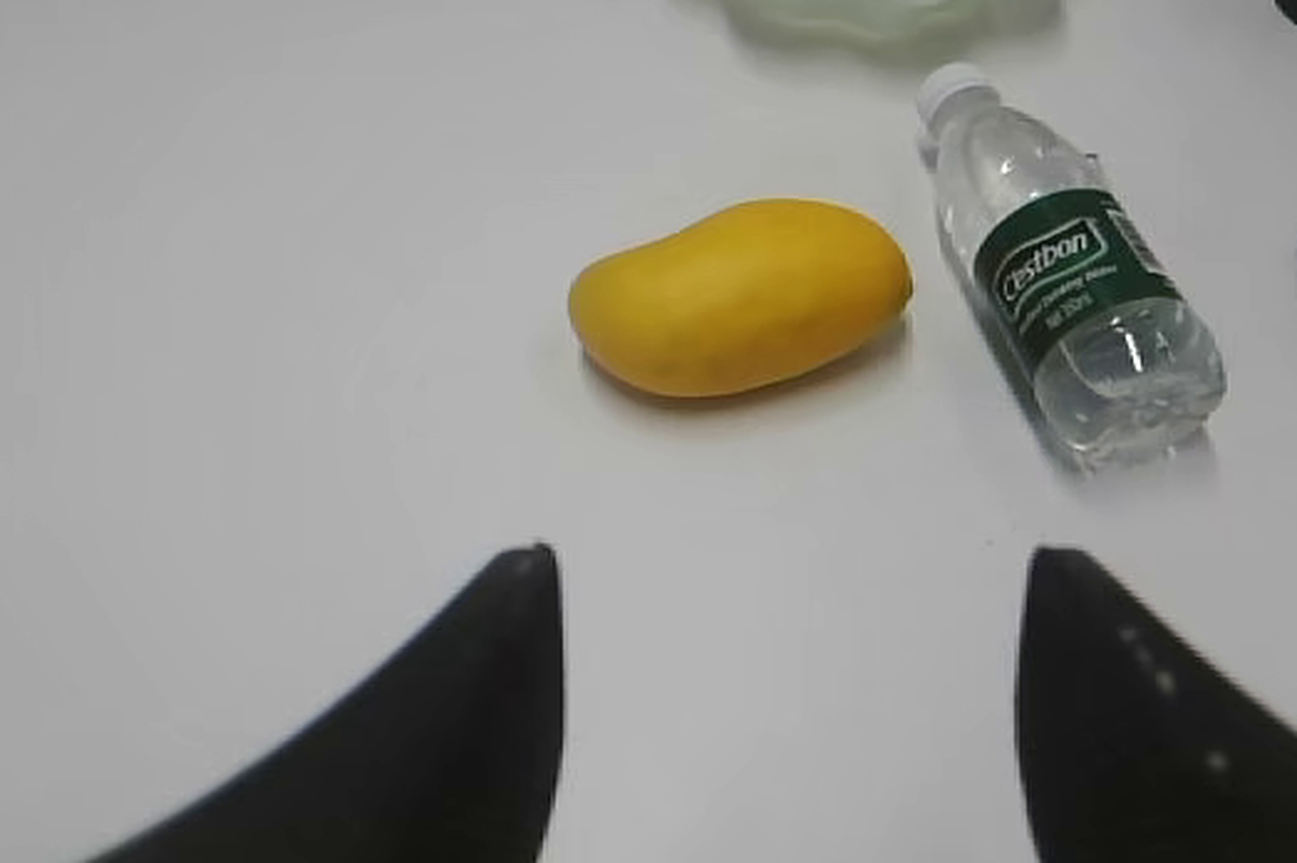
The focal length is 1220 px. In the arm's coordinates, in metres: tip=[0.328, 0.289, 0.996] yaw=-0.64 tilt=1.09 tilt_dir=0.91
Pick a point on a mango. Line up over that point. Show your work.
Mango: pixel (740, 293)
Where the gripper would land: below the image
Gap right in the image ≈ -0.002 m
Gap up in the image ≈ 0.217 m
Image right, in the arm's axes = (cos(yaw), sin(yaw)) = (cos(-0.64), sin(-0.64)) = (0.802, -0.597)
Image up, in the arm's axes = (-sin(yaw), cos(yaw)) = (0.597, 0.802)
Move = gap right * image right + gap up * image up = -0.002 * (0.802, -0.597) + 0.217 * (0.597, 0.802) = (0.128, 0.175) m
Target = tip + move = (0.328, 0.289) + (0.128, 0.175) = (0.456, 0.464) m
Distance to move = sqrt(0.128^2 + 0.175^2) = 0.217 m
Lined up already (within 0.02 m)? 0.217 >= 0.02, so no
